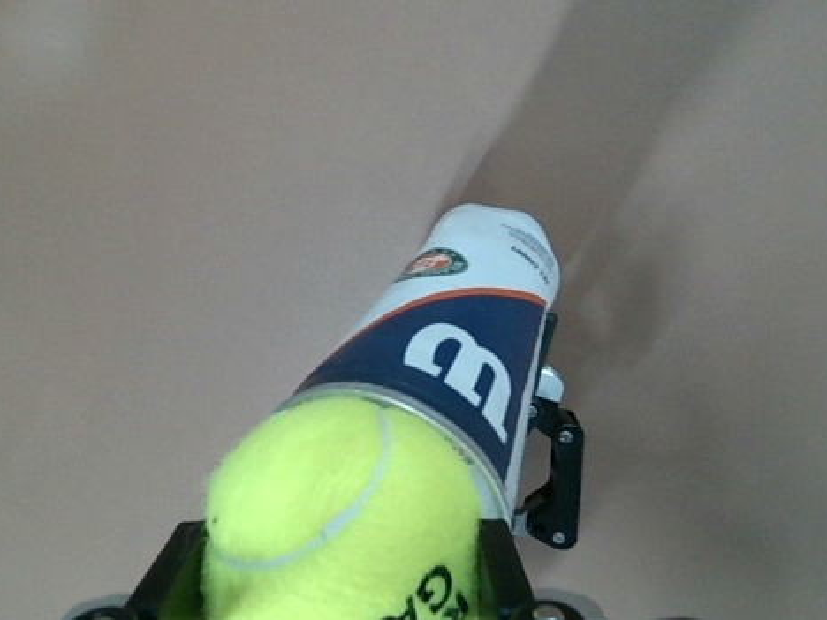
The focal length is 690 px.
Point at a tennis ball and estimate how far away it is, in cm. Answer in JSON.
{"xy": [341, 562], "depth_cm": 12.6}
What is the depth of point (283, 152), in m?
0.404
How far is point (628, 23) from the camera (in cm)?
32.6
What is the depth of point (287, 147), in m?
0.401
